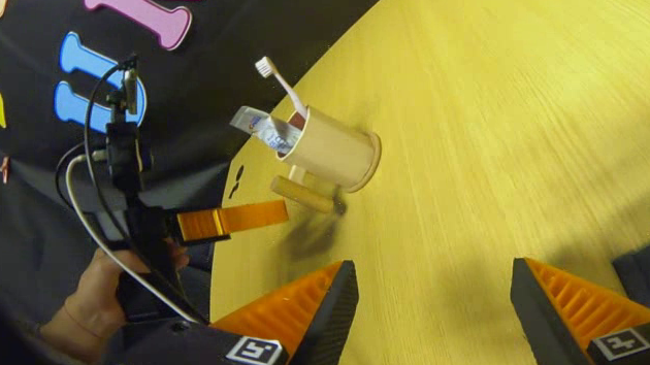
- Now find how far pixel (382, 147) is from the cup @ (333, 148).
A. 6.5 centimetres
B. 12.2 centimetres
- A. 6.5 centimetres
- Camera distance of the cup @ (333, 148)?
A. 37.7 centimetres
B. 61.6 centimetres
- A. 37.7 centimetres
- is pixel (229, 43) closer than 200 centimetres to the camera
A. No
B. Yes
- B. Yes
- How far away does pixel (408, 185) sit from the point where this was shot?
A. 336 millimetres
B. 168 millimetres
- A. 336 millimetres
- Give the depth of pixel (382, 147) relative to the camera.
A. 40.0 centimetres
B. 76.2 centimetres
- A. 40.0 centimetres
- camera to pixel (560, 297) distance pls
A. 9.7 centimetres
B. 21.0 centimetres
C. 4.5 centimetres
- A. 9.7 centimetres
